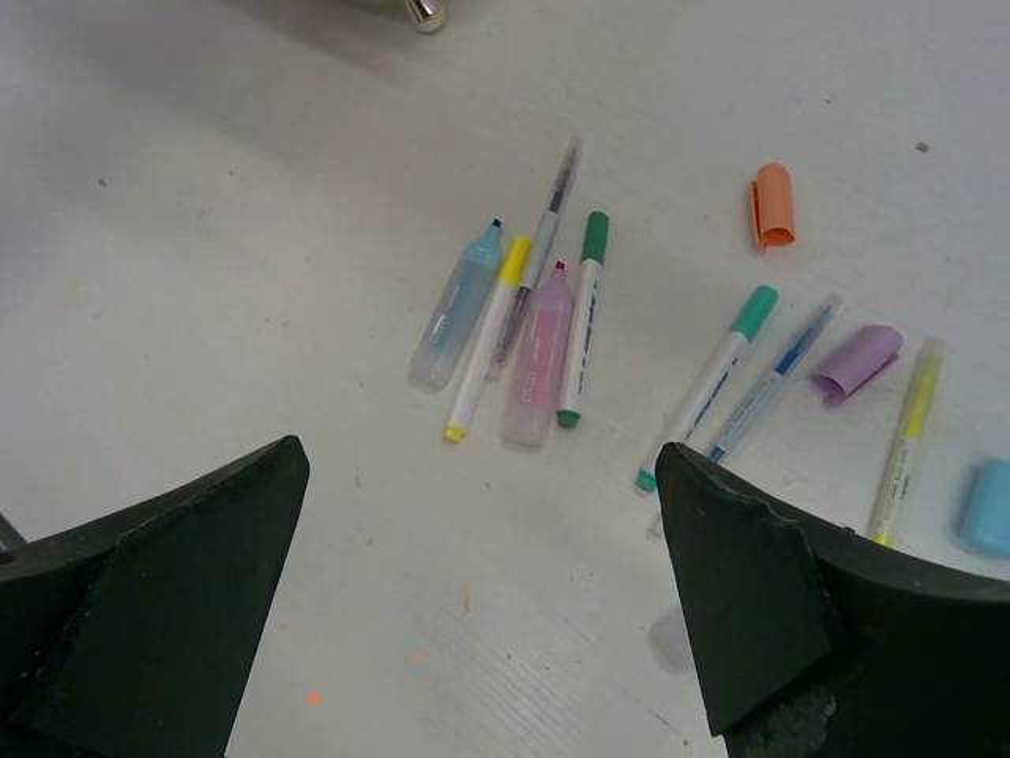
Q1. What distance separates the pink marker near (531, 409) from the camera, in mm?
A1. 327 millimeters

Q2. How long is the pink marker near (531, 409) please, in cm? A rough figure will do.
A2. 10 centimeters

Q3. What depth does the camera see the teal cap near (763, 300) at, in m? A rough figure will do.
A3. 0.32 meters

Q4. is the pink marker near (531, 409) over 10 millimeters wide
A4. Yes

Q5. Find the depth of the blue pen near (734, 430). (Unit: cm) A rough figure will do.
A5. 31 centimeters

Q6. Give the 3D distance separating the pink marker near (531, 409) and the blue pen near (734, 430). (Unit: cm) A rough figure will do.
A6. 10 centimeters

